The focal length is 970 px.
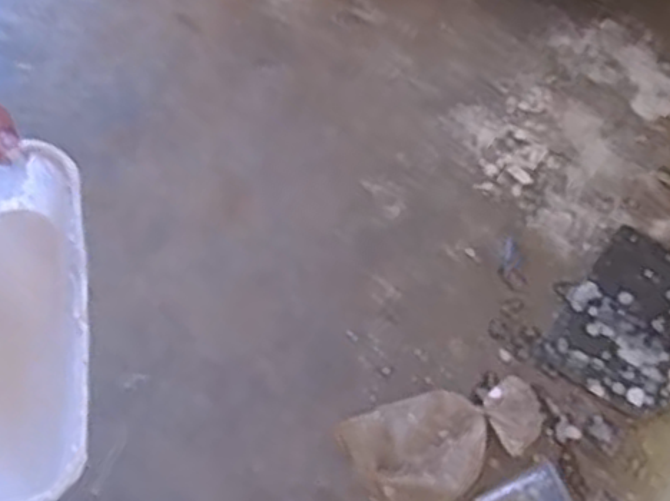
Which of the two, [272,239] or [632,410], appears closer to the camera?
[632,410]

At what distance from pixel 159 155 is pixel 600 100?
635 millimetres

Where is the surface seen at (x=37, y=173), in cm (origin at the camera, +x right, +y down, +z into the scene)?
(-13.4, -3.4, 43.1)

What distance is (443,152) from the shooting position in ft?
4.451

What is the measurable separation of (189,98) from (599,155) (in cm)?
58.3

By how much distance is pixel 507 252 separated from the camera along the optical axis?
4.181ft

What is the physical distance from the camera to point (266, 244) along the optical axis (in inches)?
50.57

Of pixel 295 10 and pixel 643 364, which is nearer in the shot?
pixel 643 364

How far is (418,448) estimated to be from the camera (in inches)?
44.11

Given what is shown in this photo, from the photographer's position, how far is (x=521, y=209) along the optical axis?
4.284 ft

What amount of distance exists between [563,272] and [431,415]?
0.272m

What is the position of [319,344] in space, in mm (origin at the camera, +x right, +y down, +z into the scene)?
(-19, 116, 1202)

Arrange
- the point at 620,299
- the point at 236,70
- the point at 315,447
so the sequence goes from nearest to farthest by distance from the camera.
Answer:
1. the point at 315,447
2. the point at 620,299
3. the point at 236,70

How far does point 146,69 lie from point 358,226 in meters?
0.410

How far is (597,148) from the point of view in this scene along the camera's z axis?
1.366 metres

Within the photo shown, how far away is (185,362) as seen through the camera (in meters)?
1.184

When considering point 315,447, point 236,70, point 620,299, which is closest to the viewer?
point 315,447

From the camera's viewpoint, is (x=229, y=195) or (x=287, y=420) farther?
(x=229, y=195)

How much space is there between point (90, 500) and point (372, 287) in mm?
430

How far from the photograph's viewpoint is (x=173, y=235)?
1284 mm

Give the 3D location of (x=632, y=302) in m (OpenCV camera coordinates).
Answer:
(0.372, 0.065, 1.239)

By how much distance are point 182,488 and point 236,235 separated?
13.65 inches

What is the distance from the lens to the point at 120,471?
1.115m
